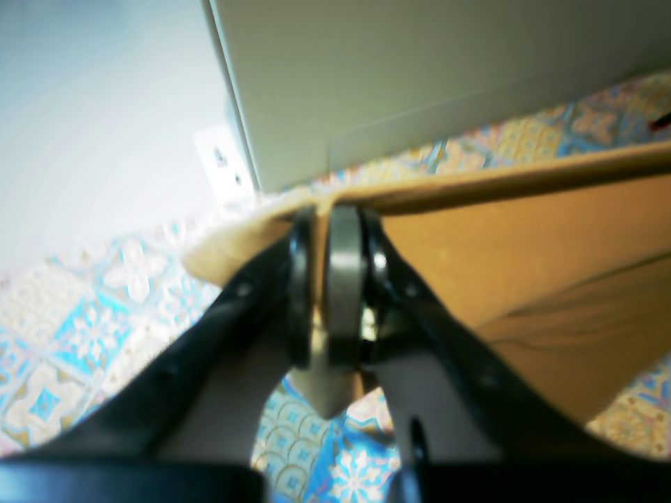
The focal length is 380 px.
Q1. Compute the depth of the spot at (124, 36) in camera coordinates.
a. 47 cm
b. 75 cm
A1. b

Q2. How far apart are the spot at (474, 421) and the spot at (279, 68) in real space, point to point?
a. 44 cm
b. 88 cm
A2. a

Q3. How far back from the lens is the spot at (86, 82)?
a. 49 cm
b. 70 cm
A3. b

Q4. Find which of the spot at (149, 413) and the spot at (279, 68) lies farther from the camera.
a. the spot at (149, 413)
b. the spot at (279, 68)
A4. b

